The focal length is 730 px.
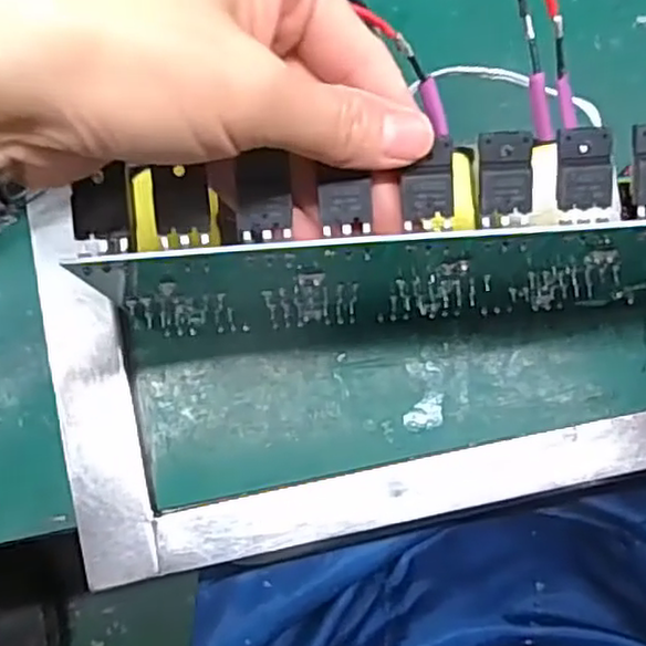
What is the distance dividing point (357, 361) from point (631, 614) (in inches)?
8.45

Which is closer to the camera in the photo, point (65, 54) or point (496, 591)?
point (65, 54)

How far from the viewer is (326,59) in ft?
0.635

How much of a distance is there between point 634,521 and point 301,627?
20.9cm

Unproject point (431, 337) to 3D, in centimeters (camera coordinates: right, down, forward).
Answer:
(4.9, 0.7, 32.6)

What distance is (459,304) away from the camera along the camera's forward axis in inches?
12.66

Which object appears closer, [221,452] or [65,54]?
[65,54]

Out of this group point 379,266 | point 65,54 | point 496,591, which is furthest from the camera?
point 496,591

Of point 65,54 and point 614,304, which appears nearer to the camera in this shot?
point 65,54

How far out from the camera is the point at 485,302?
0.320 meters

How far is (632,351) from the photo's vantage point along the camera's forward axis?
0.328 m

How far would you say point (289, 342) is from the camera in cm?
32.6

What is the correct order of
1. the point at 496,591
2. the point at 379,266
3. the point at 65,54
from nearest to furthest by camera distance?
the point at 65,54
the point at 379,266
the point at 496,591

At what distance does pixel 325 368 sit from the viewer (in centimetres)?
32.6

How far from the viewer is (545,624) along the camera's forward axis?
366mm

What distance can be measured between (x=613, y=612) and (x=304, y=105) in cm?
33.5

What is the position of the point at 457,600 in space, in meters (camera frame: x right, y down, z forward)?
(0.071, 0.145, 0.379)

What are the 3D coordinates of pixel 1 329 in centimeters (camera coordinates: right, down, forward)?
(-13.8, 0.3, 32.3)

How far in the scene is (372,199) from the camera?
209 millimetres

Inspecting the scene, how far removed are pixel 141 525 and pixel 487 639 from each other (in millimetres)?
185

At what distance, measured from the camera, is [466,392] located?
0.324 meters

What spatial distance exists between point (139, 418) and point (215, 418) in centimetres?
3.2

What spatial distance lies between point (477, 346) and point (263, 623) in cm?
19.6
